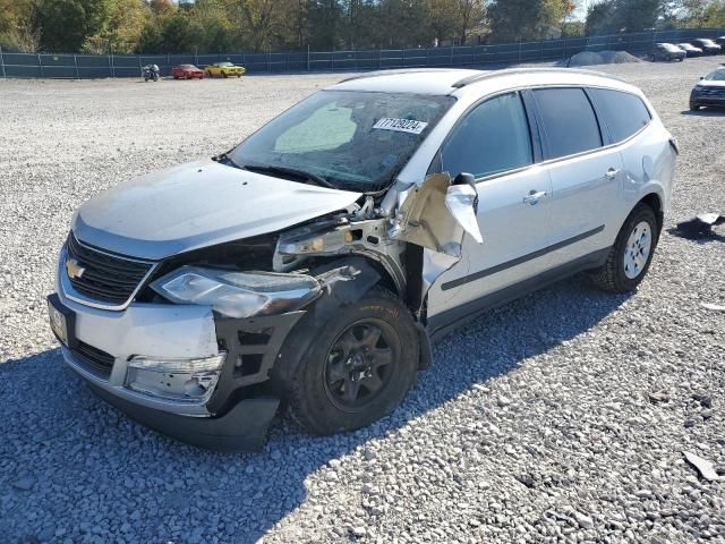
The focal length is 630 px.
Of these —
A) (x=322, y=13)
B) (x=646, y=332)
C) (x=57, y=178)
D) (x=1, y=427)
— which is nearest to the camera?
(x=1, y=427)

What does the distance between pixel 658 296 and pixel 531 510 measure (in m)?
3.12

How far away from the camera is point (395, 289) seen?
3.47m

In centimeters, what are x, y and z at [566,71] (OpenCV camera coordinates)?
(156, -153, 485)

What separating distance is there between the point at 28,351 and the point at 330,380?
223cm

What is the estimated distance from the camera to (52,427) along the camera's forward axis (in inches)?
132

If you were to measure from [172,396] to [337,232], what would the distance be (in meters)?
1.09

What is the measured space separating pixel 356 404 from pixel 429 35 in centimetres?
6707

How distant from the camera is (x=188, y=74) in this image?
144 feet

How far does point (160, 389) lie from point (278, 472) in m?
0.69

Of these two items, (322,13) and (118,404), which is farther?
(322,13)

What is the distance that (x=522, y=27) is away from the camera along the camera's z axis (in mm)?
64188

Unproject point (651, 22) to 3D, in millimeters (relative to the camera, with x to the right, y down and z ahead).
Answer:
(29418, -25388, 64438)

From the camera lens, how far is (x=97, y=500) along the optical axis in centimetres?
284

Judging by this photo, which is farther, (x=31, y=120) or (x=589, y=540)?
(x=31, y=120)

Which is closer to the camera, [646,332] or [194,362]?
[194,362]

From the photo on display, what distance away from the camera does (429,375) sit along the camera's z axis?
13.0 ft

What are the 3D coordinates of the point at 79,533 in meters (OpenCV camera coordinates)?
(-1.18, 1.09, 2.65)

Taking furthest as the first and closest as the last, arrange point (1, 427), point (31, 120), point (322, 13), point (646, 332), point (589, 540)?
point (322, 13)
point (31, 120)
point (646, 332)
point (1, 427)
point (589, 540)

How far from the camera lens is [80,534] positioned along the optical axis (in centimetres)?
265

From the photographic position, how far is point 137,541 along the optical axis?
8.60ft

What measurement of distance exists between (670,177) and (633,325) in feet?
5.32

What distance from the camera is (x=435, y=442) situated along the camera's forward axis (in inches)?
131
